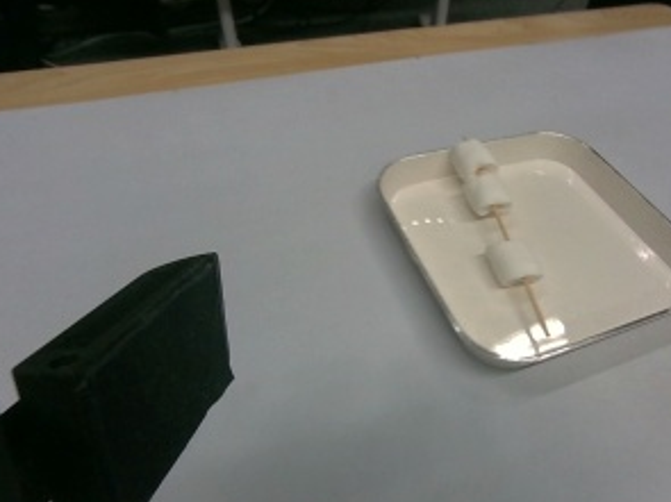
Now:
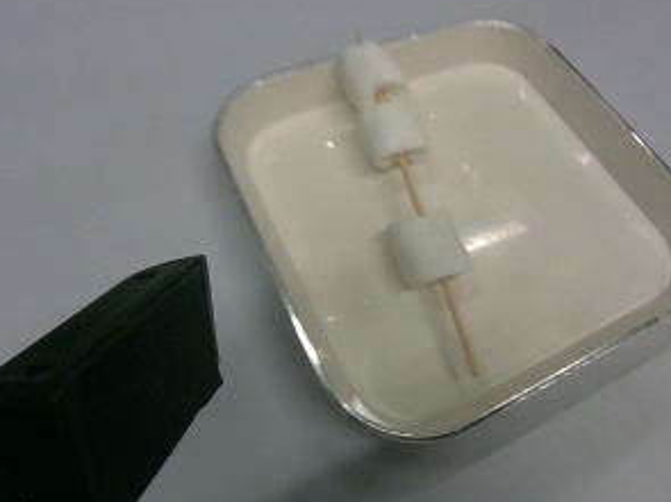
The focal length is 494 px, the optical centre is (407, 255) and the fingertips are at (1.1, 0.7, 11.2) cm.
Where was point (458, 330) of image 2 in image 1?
[535, 311]
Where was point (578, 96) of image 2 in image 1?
[609, 179]
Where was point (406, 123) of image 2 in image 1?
[498, 188]
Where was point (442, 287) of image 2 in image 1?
[525, 287]
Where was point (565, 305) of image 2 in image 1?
[604, 306]
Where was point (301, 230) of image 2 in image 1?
[428, 249]
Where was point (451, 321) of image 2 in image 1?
[531, 307]
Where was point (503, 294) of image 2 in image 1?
[563, 296]
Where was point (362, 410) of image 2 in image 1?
[477, 348]
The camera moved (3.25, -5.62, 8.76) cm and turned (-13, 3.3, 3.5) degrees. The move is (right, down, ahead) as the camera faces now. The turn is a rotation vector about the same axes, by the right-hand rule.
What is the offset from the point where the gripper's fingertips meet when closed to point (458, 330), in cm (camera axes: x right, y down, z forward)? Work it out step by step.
Same point in image 1: (535, 311)
Lens distortion: small
With the camera's turn undone = (535, 311) rotated by (13, -3.3, -3.5) degrees = (505, 191)
Shift in y = 191 - 330 = -139 px
Pixels from centre = 191 - 255 = -64 px
Depth = (focal length * move down - pixels from centre * move ahead) / shift = (494 * (-5.62) - (-64) * 8.76) / (-139) = (-2776.28 - (-560.64)) / (-139) = -2215.64 / (-139) = 15.9 cm
Right of the camera = (x - centre x) * depth / focal length = (458 - 407) * 15.9 / 494 = 1.6 cm
Down from the camera = (y - centre y) * depth / focal length = (330 - 255) * 15.9 / 494 = 2.4 cm
Offset = (right, down, depth) - fingertips = (1.6, 2.4, 15.9) - (1.1, 0.7, 11.2) = (0.5, 1.7, 4.7) cm
If I closed now, would that point be between the fingertips? no
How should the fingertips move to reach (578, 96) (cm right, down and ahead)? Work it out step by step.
Same point in image 1: (609, 179)
Lens distortion: small
With the camera's turn undone = (609, 179) rotated by (13, -3.3, -3.5) degrees = (580, 49)
Shift in y = 49 - 96 = -47 px
Pixels from centre = 49 - 255 = -206 px
Depth = (focal length * move down - pixels from centre * move ahead) / shift = (494 * (-5.62) - (-206) * 8.76) / (-47) = (-2776.28 - (-1804.56)) / (-47) = -971.72 / (-47) = 20.7 cm
Right of the camera = (x - centre x) * depth / focal length = (578 - 407) * 20.7 / 494 = 7.2 cm
Down from the camera = (y - centre y) * depth / focal length = (96 - 255) * 20.7 / 494 = -6.7 cm
Offset = (right, down, depth) - fingertips = (7.2, -6.7, 20.7) - (1.1, 0.7, 11.2) = (6.1, -7.4, 9.5) cm
If I closed now, would that point be between the fingertips? no
